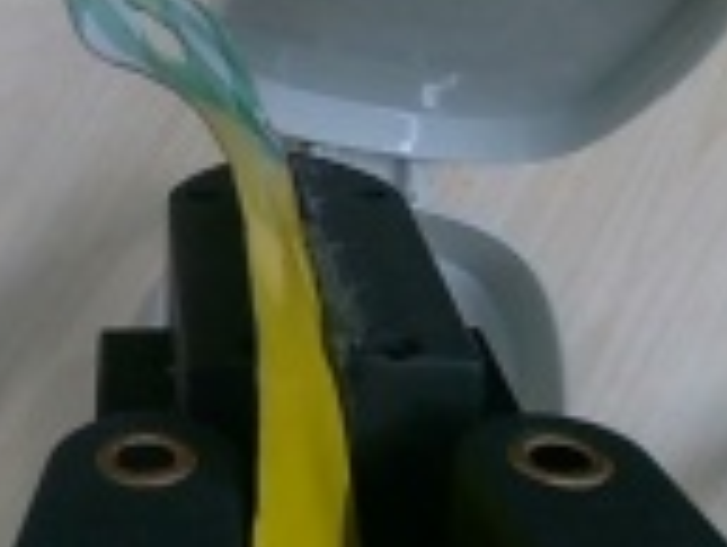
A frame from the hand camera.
The spot at pixel (712, 200) is how far from the camera?
Options: 763 millimetres | 181 millimetres | 371 millimetres | 88 millimetres
Answer: 371 millimetres
For this image, determine the depth of the spot at pixel (177, 448).
Options: 168 millimetres | 112 millimetres | 75 millimetres
Answer: 75 millimetres
How far into the scene is the spot at pixel (594, 76), counting from the camera?
Options: 212 millimetres | 469 millimetres | 315 millimetres | 699 millimetres
Answer: 212 millimetres
